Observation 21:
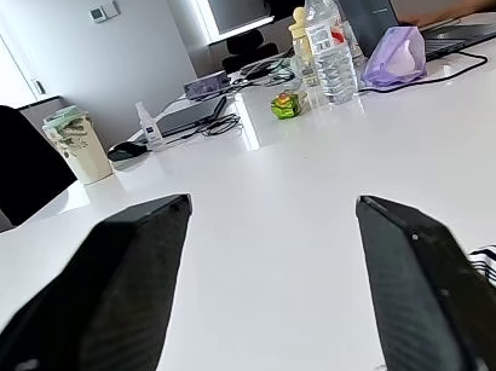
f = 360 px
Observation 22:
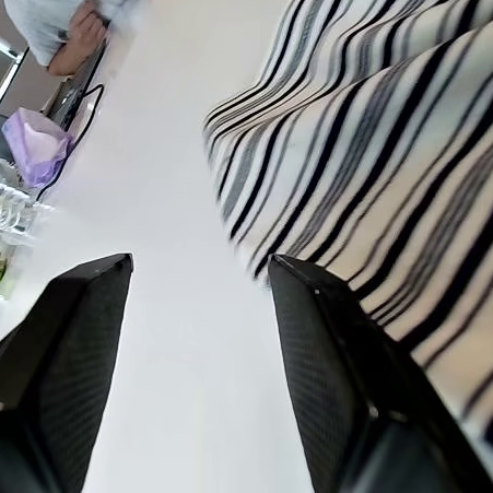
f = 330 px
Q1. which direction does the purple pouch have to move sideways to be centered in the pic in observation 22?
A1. right

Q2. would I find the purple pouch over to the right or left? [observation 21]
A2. right

